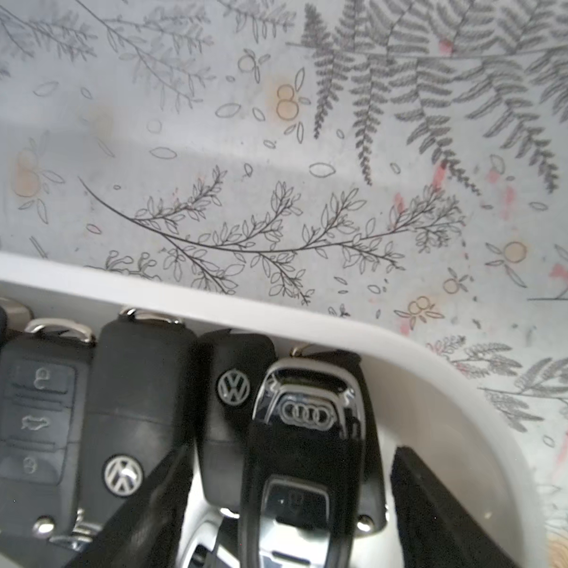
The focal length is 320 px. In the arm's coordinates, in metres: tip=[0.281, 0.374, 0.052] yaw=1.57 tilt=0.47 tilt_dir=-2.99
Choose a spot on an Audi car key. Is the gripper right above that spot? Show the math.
Audi car key: pixel (309, 427)
Where the gripper would land: (293, 454)
Offset right in the image ~ 0.005 m
Offset up in the image ~ 0.008 m
Image right, in the arm's axes = (cos(yaw), sin(yaw)) = (cos(1.57), sin(1.57)) = (0.001, 1.000)
Image up, in the arm's axes = (-sin(yaw), cos(yaw)) = (-1.000, 0.001)
Move = offset right * image right + offset up * image up = 0.005 * (0.001, 1.000) + 0.008 * (-1.000, 0.001) = (-0.008, 0.005) m
Goal = tip + move = (0.281, 0.374) + (-0.008, 0.005) = (0.273, 0.379) m
Length of the move = sqrt((-0.008)**2 + 0.005**2) = 0.009 m
Lined up (within 0.02 m)? 0.009 < 0.02, so yes
